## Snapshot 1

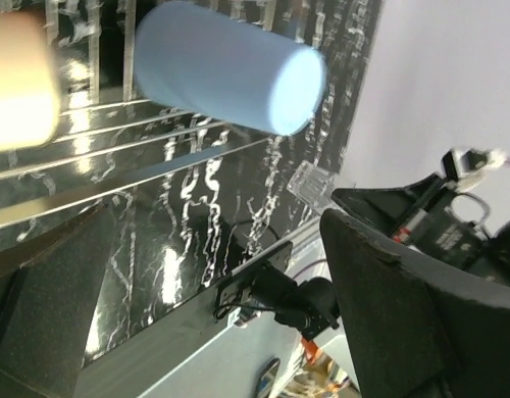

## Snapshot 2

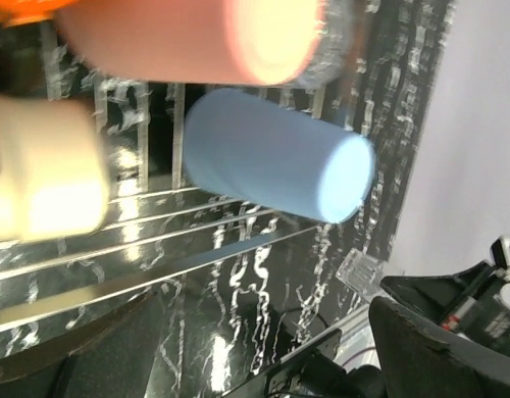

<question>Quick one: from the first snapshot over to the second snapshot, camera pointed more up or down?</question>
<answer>Up.</answer>
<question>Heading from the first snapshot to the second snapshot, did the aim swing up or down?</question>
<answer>Up.</answer>
